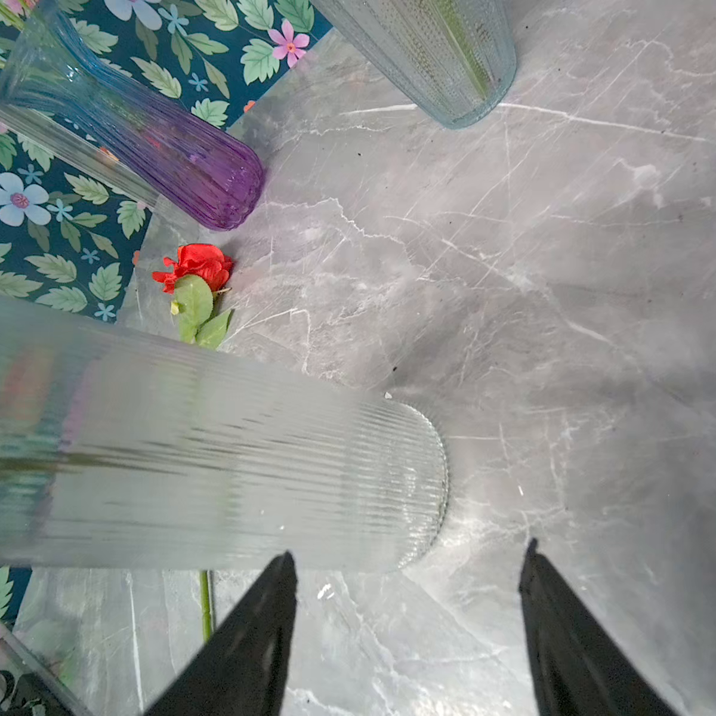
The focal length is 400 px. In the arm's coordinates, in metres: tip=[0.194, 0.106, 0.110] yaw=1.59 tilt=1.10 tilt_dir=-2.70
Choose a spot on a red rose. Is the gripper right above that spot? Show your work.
Red rose: pixel (201, 262)
Spot straight below the gripper: (558, 570)
Error right in the image ≈ -0.323 m
Error up in the image ≈ 0.283 m
Image right, in the arm's axes = (cos(yaw), sin(yaw)) = (cos(1.59), sin(1.59)) = (-0.019, 1.000)
Image up, in the arm's axes = (-sin(yaw), cos(yaw)) = (-1.000, -0.019)
Move = error right × image right + error up × image up = -0.323 × (-0.019, 1.000) + 0.283 × (-1.000, -0.019) = (-0.277, -0.328) m
New position = tip + move = (0.194, 0.106) + (-0.277, -0.328) = (-0.083, -0.222) m
Length of the move = √((-0.277)² + (-0.328)²) = 0.429 m
Lined up (within 0.02 m)? 0.429 ≥ 0.02, so no
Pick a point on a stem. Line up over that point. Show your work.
Stem: pixel (205, 605)
Spot straight below the gripper: (558, 570)
Error right in the image ≈ -0.270 m
Error up in the image ≈ -0.020 m
Image right, in the arm's axes = (cos(yaw), sin(yaw)) = (cos(1.59), sin(1.59)) = (-0.019, 1.000)
Image up, in the arm's axes = (-sin(yaw), cos(yaw)) = (-1.000, -0.019)
Move = error right × image right + error up × image up = -0.270 × (-0.019, 1.000) + (-0.020) × (-1.000, -0.019) = (0.025, -0.270) m
New position = tip + move = (0.194, 0.106) + (0.025, -0.270) = (0.219, -0.164) m
Length of the move = √(0.025² + (-0.270)²) = 0.271 m
Already lined up (within 0.02 m)? 0.271 ≥ 0.02, so no
